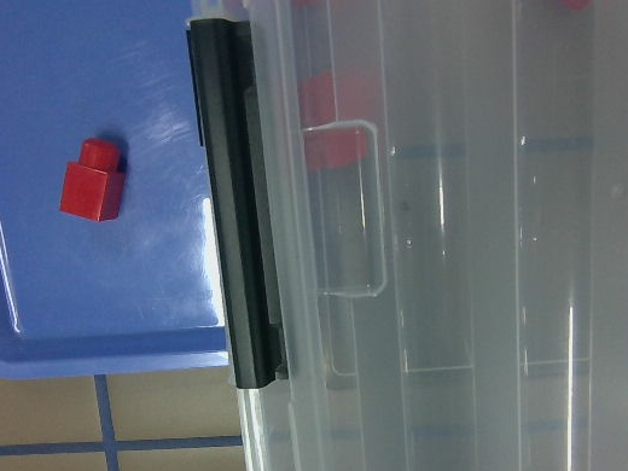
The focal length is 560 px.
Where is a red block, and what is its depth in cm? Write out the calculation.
Location: (92, 186)
Edges: (88, 218), (100, 140)
Size in the image = √((100 - 88)² + (218 - 140)²) = 79 px
Physical size ≈ 5.8 cm
Distance = focal length · physical size / size in the image = 560 · 5.8 / 79 = 41.1 cm
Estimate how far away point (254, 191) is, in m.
0.270
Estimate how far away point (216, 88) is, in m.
0.254
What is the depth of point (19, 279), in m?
0.454
